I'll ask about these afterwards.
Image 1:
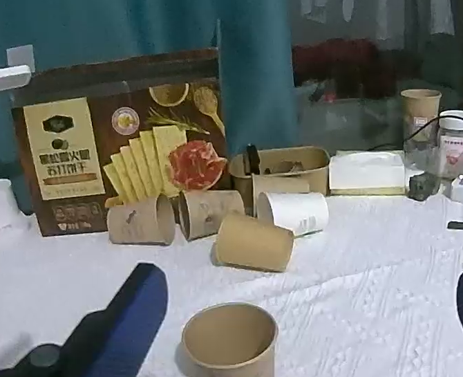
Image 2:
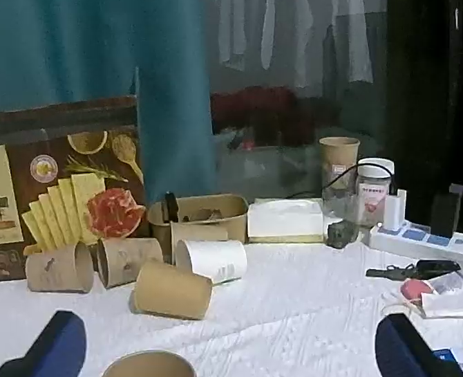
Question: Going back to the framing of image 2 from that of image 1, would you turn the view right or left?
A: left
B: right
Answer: B

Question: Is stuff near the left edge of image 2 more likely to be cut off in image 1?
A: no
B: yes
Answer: A

